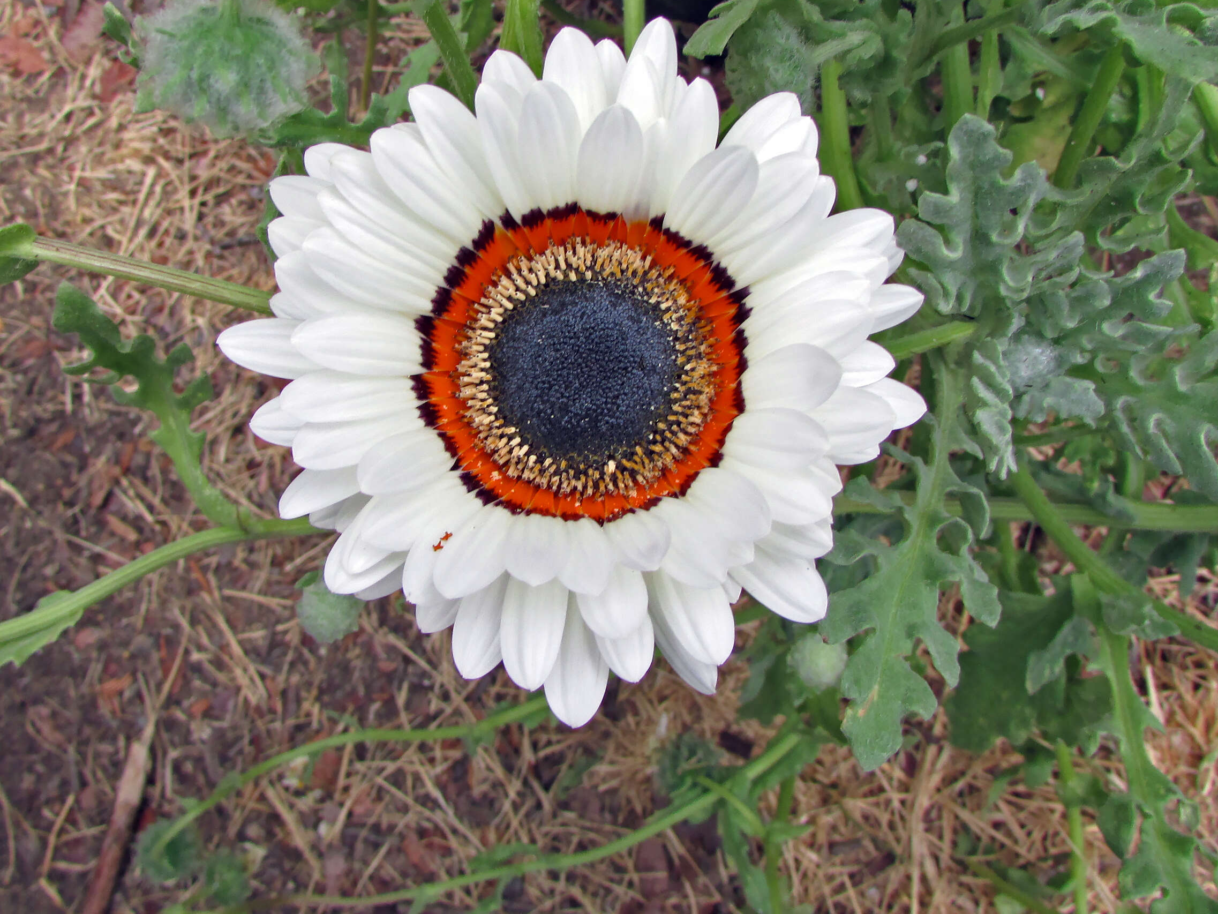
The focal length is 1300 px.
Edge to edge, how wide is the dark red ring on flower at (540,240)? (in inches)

1.4 in

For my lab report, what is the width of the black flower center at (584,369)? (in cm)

2.0 cm

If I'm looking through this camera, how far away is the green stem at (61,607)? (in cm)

16.4 cm

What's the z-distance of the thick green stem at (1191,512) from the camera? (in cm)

16.7 cm

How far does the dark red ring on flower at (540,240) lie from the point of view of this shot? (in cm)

14.2 cm

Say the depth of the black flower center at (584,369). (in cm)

14.3 cm

